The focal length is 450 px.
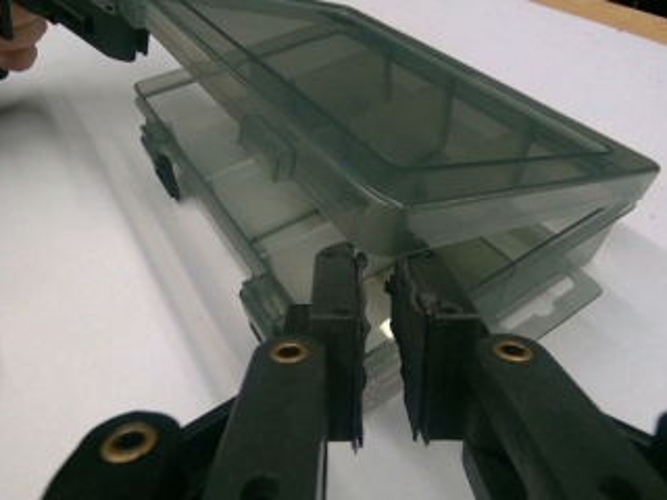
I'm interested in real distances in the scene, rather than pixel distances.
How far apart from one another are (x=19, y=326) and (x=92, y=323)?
1.20 inches

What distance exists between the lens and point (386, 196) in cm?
8.7

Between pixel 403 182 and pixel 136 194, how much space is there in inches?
7.33

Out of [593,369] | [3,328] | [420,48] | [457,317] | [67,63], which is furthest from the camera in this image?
[67,63]

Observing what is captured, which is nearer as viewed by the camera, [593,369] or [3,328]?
[593,369]

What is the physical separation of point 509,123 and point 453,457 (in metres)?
0.134

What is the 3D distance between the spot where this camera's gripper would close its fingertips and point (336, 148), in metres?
0.033

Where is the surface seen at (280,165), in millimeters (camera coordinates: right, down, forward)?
(-13, -21, 111)

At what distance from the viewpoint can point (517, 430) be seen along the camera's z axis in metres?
0.056

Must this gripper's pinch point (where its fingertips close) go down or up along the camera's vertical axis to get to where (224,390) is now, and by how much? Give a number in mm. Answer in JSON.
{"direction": "down", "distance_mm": 43}

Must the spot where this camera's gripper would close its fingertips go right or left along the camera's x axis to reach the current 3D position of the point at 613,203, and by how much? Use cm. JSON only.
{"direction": "right", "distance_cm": 8.9}

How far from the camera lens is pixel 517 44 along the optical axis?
33.1 centimetres

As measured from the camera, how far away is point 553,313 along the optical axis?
127mm

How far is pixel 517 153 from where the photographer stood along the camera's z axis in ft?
0.618

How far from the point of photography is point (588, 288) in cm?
13.7

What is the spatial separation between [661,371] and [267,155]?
0.153 metres

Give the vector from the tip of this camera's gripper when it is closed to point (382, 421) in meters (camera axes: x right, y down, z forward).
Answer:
(0.006, 0.050, 0.037)

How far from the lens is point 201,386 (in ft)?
0.531

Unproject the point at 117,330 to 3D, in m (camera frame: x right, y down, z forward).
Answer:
(-0.086, 0.032, 0.180)

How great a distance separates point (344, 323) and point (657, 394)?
0.138 m

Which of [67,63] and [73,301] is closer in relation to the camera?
[73,301]

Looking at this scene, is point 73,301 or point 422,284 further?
point 73,301

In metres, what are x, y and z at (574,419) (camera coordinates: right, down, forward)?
(0.030, 0.021, 0.055)

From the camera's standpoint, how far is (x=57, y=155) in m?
0.264

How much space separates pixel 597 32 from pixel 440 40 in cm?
11.7

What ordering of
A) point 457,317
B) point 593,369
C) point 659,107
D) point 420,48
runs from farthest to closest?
point 659,107, point 420,48, point 593,369, point 457,317

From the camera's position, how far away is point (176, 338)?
0.176 meters
